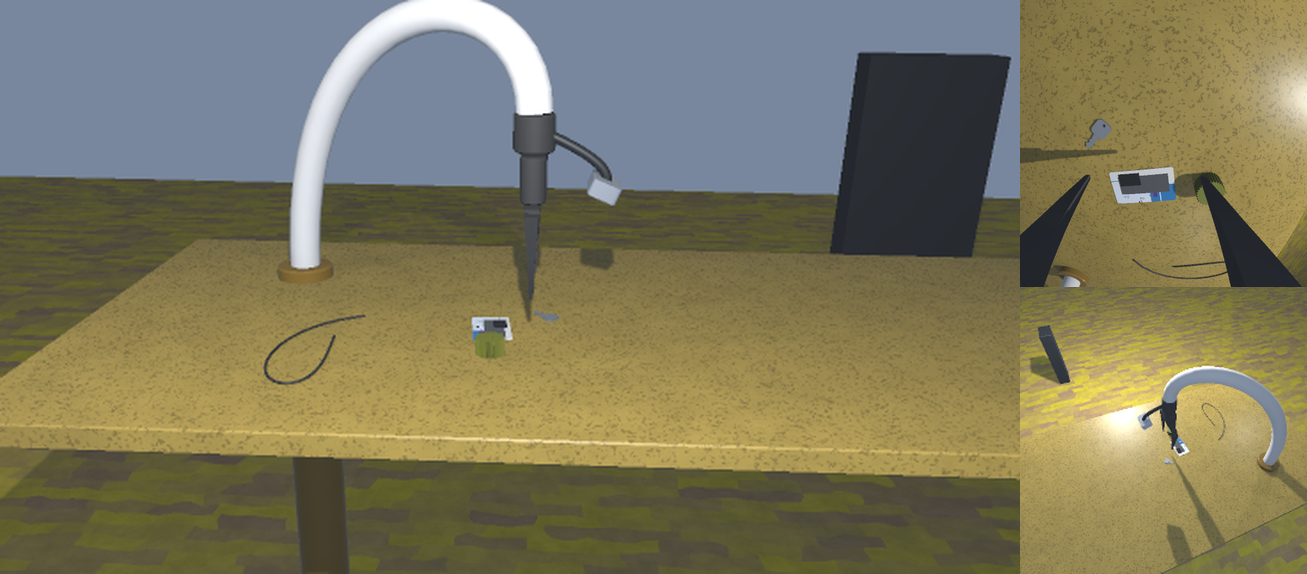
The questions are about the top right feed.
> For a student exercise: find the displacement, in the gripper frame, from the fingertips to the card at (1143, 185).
Approximately 0.6 cm left, 5.6 cm down and 6.7 cm forward.
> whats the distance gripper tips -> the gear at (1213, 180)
9.7 cm.
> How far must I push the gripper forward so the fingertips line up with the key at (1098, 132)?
It's 6.8 cm.
